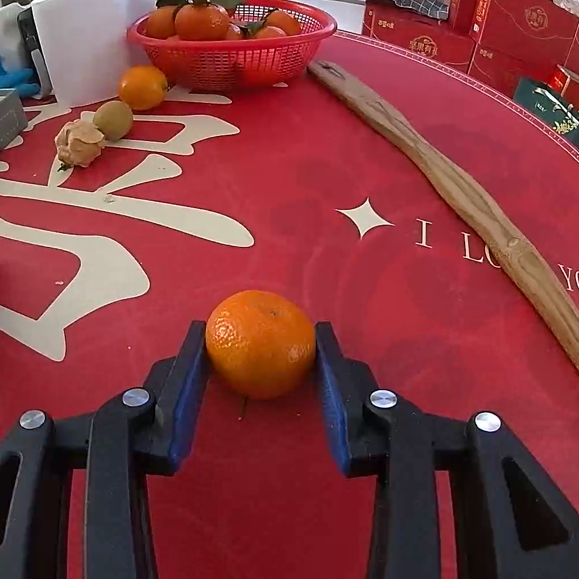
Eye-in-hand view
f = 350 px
Q1. Judging by true size rather than image size, which is smaller: the orange located at (260, 339) or the small tan round fruit located at (115, 116)?
A1. the small tan round fruit

Q2. Answer farther or closer: relative to the camera, which way must the small tan round fruit located at (115, 116) move to reach the long wooden back-scratcher?
A2. closer

Q3. With respect to the picture, does the orange located at (260, 339) head down or up to reach the small tan round fruit located at (115, 116)?
A3. up

